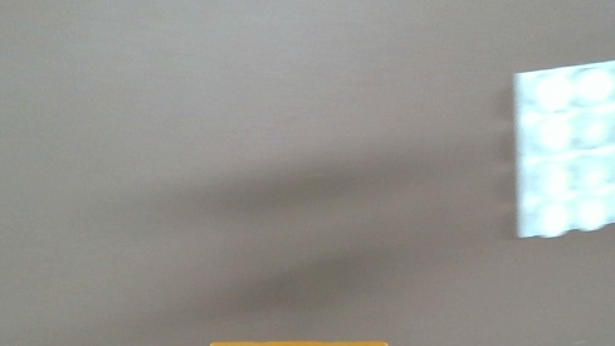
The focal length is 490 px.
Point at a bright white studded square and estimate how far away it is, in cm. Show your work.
Position in the image: (605, 145)
Opposite edges: (606, 62), (609, 224)
Span in pixels = √((609 − 606)² + (224 − 62)²) = 162 px
Real span ≈ 12.7 cm
Distance = focal length × real span / span in pixels = 490 × 12.7 / 162 = 38.4 cm
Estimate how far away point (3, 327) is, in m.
0.373
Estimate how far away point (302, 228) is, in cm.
37.6
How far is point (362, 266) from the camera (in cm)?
39.0
